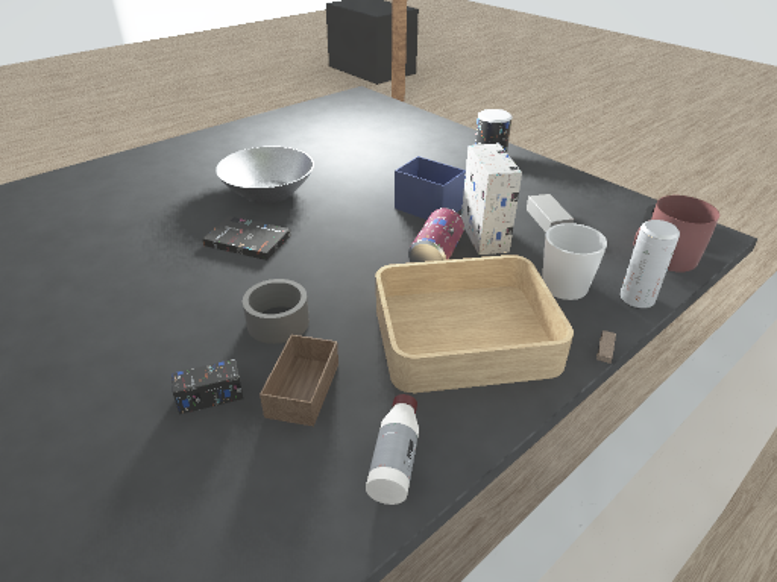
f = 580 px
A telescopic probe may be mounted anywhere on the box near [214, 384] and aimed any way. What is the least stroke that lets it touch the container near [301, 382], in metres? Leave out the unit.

0.037

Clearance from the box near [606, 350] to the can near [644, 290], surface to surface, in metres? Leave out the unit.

0.088

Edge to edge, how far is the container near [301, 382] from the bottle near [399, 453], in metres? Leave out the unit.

0.085

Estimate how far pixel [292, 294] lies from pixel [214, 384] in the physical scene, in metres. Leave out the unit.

0.208

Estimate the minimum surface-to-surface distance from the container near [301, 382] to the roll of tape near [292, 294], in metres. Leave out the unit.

0.035

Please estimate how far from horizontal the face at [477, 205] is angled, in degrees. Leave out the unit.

89

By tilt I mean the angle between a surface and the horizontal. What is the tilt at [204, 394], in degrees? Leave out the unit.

89

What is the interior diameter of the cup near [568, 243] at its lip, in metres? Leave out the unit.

0.085

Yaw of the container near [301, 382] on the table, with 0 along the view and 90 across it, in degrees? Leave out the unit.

12

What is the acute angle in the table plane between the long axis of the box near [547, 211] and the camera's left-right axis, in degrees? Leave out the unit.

77

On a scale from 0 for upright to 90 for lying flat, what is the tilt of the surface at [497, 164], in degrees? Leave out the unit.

90

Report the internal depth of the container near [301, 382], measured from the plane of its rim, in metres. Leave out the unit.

0.041

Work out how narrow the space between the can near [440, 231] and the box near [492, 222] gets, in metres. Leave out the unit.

0.018

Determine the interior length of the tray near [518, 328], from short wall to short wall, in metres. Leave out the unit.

0.231

